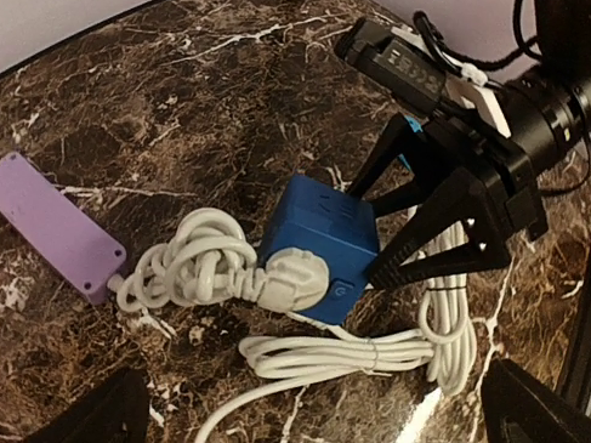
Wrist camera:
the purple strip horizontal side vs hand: left
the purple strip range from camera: 30.3 centimeters
